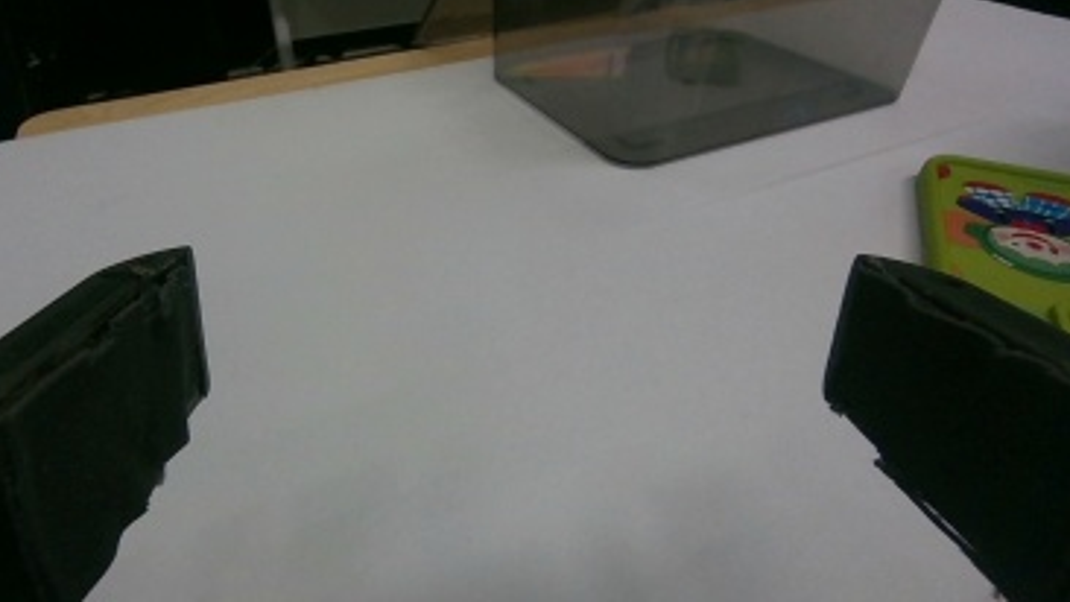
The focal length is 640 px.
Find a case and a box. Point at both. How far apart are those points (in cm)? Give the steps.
Case: pixel (1007, 232), depth ≈ 26.8 cm
Box: pixel (714, 24), depth ≈ 30.4 cm
Difference in the image plane ≈ 14.9 cm
Depth difference = 30.4 - 26.8 = 3.6 cm
Straight-line distance = √(difference in the image plane² + depth difference²) = √(14.9² + 3.6²) = 15.3 cm
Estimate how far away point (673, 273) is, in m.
0.268
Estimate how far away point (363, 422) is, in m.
0.209
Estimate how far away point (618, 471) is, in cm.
19.1
